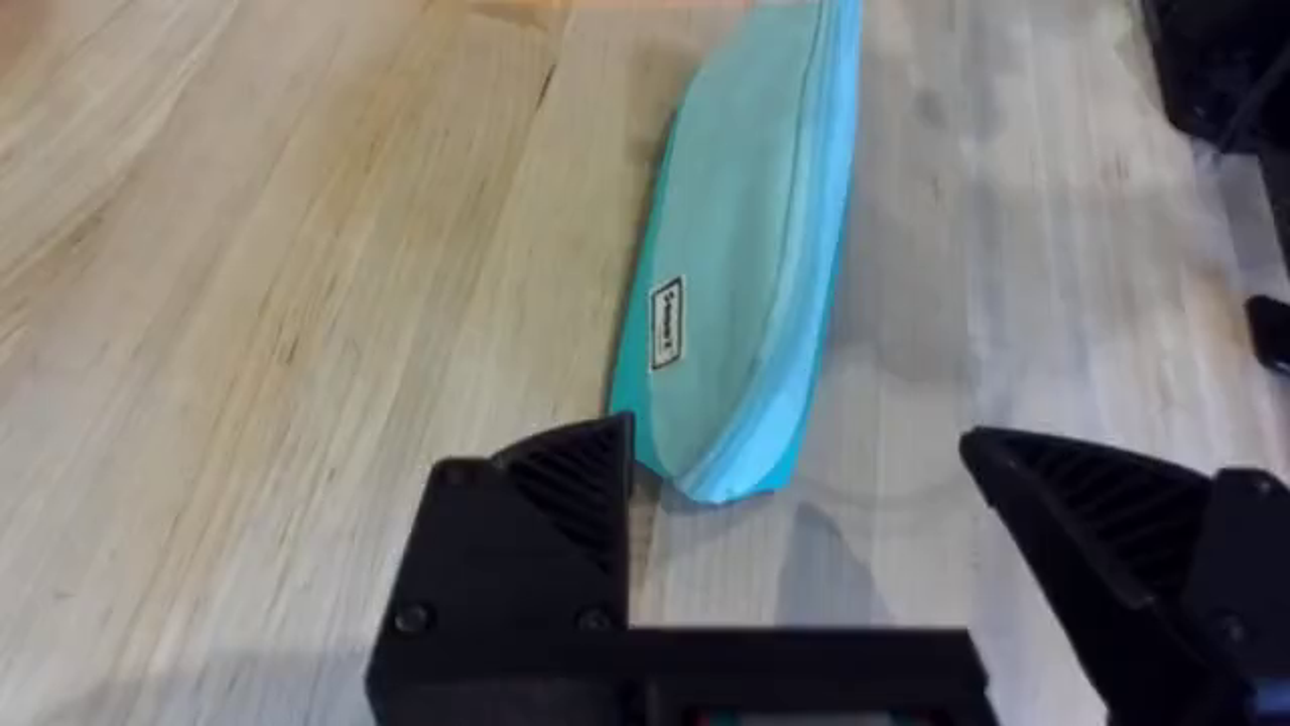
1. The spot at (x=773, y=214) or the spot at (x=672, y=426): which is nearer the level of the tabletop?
The spot at (x=672, y=426) is lower.
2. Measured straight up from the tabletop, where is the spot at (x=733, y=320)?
It's 8.6 centimeters up.
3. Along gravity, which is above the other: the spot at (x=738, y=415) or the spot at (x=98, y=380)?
It's the spot at (x=738, y=415).
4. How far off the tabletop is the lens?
The camera is at 27.6 centimeters.
